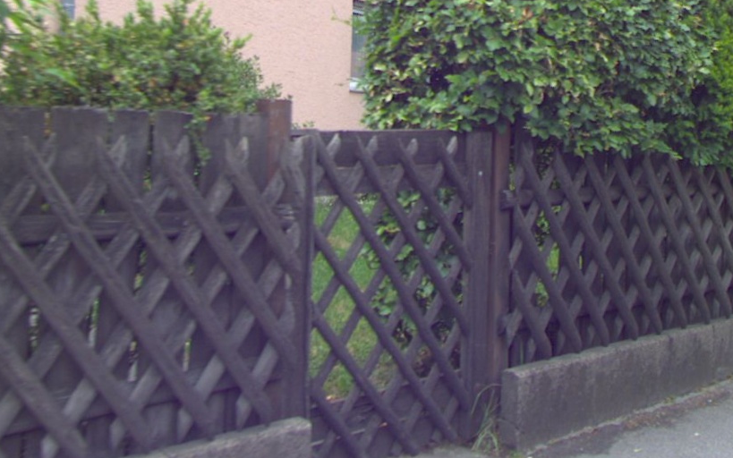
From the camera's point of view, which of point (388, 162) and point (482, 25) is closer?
point (388, 162)

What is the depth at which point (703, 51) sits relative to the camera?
4.15m

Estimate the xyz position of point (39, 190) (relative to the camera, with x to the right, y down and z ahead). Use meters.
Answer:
(-0.88, -0.11, 2.40)

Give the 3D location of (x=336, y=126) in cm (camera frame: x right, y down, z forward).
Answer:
(-10, -35, 312)

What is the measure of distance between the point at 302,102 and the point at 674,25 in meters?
1.99

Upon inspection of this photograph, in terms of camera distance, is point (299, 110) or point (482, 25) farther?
point (482, 25)

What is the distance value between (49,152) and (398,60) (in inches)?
75.1

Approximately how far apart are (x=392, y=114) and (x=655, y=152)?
130 centimetres

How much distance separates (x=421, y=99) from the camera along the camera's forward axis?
3.71m

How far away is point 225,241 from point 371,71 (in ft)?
8.33

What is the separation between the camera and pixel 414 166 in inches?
131

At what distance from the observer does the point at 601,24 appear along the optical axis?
3.72 meters

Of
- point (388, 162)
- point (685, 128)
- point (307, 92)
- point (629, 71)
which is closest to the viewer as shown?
point (307, 92)

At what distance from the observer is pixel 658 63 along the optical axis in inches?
153

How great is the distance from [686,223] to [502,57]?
153 cm

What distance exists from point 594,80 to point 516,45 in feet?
2.13

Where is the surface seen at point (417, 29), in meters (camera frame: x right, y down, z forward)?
(0.22, -0.84, 3.80)

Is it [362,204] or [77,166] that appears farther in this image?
[362,204]

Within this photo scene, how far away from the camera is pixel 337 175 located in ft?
10.2

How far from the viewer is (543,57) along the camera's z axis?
11.9 feet

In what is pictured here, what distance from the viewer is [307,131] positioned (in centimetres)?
286

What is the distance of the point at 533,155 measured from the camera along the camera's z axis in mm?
3609

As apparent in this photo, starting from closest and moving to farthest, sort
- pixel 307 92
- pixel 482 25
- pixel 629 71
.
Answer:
pixel 307 92 < pixel 482 25 < pixel 629 71
